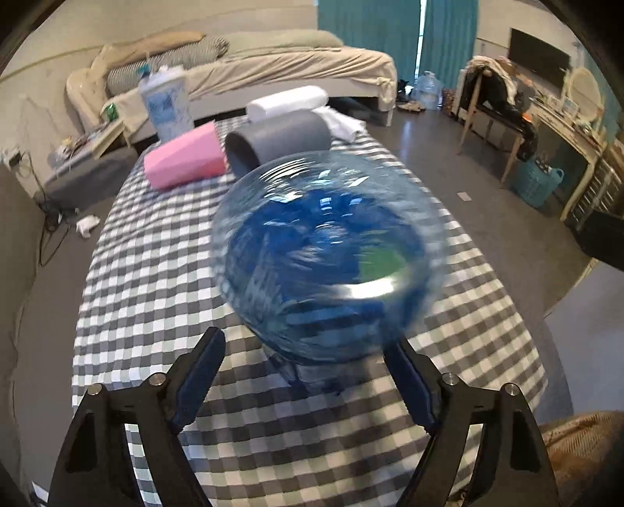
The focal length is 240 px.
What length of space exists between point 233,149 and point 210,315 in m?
0.173

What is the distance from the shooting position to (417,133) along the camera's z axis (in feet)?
4.907

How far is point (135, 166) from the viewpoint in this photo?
1.022ft

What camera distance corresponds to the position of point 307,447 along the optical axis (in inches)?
4.22

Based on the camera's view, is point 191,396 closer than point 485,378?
Yes

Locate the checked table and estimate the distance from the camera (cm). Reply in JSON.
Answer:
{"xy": [163, 273], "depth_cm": 18.1}

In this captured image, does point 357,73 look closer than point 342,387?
No

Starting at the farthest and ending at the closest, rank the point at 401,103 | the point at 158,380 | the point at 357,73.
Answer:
the point at 401,103 > the point at 357,73 > the point at 158,380

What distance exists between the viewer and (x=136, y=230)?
8.36 inches

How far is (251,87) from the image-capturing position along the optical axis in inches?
43.90

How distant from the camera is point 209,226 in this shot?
212 millimetres

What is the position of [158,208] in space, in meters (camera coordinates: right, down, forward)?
(-0.165, -0.067, 0.232)

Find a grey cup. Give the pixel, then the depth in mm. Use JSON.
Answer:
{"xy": [277, 140], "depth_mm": 198}

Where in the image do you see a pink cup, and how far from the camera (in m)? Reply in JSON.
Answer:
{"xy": [183, 162], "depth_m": 0.227}

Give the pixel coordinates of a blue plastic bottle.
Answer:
(327,257)

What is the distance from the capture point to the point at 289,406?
123 millimetres

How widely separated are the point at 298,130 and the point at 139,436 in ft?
0.959

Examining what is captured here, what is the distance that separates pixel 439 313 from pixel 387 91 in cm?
174.1

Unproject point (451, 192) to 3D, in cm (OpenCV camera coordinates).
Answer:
(78.5, -39.6, 105.1)

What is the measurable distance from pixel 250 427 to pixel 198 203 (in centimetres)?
21.6

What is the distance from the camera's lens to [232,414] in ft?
0.390
